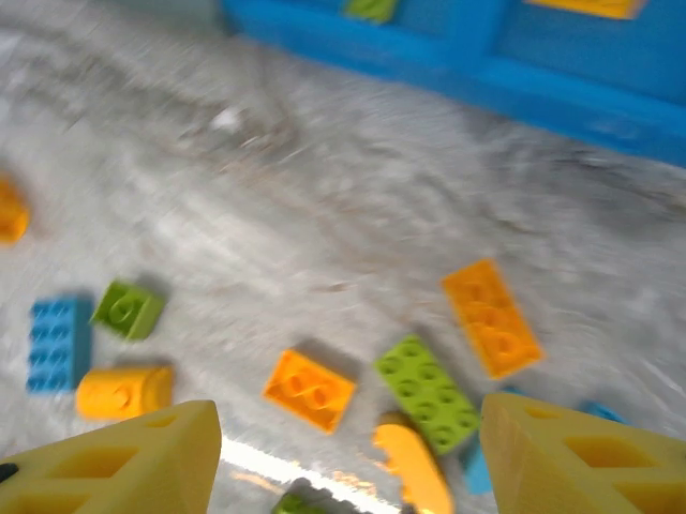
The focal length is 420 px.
Query: Pushing the blue brick at x=60, y=331 from its right side in the image, would it travel toward the middle or the edge of the photo? Return JSON.
Result: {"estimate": "the edge"}
Query: A curtain drawn across the picture starting from the right side would cover which first, the orange lego at x=504, y=342 or the blue brick at x=60, y=331? Return JSON.
Result: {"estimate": "the orange lego"}
Query: Is the orange lego at x=504, y=342's pixel x-coordinate greater than half the image width? Return JSON.
Result: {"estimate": "yes"}
